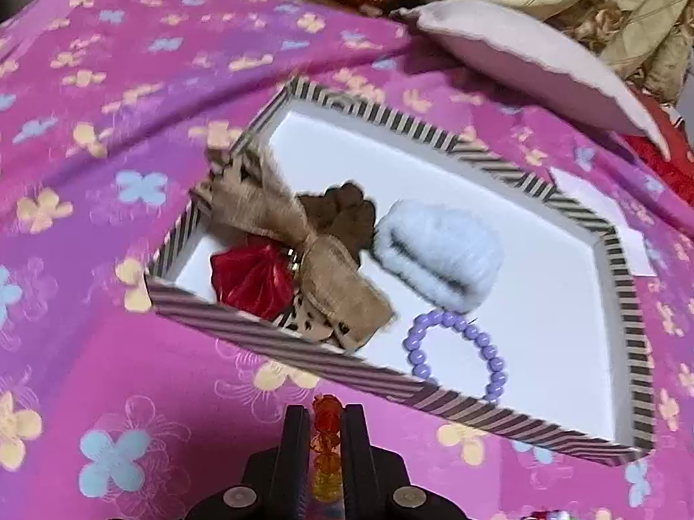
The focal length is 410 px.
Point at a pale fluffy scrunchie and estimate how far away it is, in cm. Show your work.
Position in the image: (446, 253)
Opposite edges: (388, 213), (491, 286)
Size in the image = √((491 − 388)² + (286 − 213)²) = 126 px
Physical size ≈ 7.8 cm
Distance = focal length × physical size ÷ size in the image = 410 × 7.8 ÷ 126 = 25.4 cm
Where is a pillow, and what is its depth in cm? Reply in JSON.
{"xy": [535, 60], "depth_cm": 38.3}
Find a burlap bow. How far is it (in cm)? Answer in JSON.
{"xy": [246, 196], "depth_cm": 19.6}
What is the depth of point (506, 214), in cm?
33.1
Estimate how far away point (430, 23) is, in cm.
36.8
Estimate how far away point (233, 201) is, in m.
0.196
